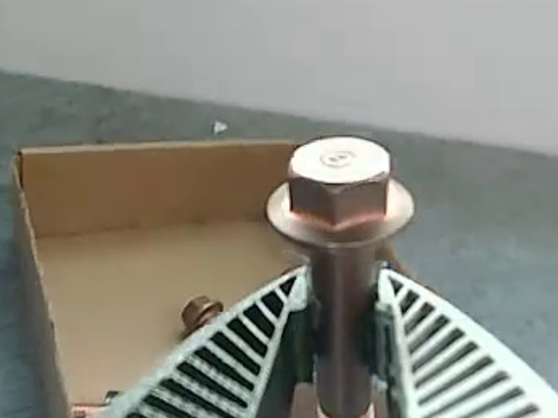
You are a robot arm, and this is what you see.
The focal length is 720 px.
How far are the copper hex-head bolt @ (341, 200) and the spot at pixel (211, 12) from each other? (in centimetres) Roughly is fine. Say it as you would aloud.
thirty-eight centimetres
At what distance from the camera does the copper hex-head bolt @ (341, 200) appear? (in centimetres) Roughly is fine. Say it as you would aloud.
ten centimetres
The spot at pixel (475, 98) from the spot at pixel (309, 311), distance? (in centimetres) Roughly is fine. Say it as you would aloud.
forty-three centimetres
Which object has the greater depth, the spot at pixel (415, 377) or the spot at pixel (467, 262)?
the spot at pixel (467, 262)
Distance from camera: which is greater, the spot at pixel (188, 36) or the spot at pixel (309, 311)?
the spot at pixel (188, 36)
